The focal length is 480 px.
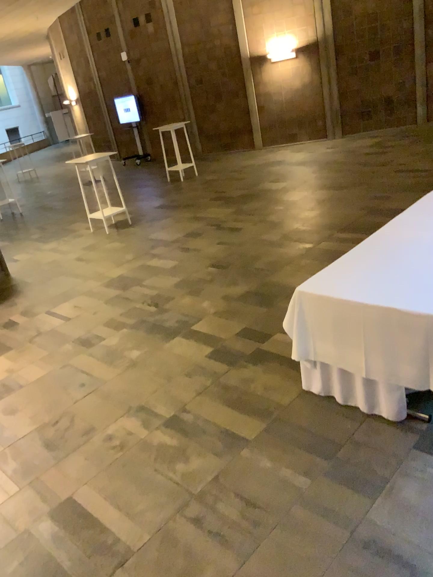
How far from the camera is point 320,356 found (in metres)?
2.88

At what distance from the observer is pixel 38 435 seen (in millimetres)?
3209

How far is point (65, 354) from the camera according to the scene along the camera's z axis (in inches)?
167

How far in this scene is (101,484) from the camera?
2.69 metres

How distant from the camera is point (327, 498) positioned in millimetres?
2328

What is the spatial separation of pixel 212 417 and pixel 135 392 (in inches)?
27.5

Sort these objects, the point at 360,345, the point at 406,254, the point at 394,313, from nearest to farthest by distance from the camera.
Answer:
the point at 394,313 < the point at 360,345 < the point at 406,254

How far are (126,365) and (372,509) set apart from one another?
2206 millimetres

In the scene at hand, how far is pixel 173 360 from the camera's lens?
3.80m

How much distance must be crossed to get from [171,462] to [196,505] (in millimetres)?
361

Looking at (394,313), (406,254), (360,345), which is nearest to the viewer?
(394,313)

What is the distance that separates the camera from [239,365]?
3562mm

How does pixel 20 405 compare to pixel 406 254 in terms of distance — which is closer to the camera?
pixel 406 254

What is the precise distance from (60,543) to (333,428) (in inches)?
61.3

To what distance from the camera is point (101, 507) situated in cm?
254

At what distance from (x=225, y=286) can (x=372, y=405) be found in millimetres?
2343

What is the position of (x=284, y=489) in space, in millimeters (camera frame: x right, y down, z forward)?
(346, 1041, 2426)

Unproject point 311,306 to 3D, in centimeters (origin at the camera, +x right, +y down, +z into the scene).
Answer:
(55, 14, 276)

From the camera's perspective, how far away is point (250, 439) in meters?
2.80

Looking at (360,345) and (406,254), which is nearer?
(360,345)

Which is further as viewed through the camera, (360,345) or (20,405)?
(20,405)

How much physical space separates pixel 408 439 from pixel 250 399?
39.2 inches

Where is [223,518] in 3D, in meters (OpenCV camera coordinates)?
(0.04, 1.14, 2.34)
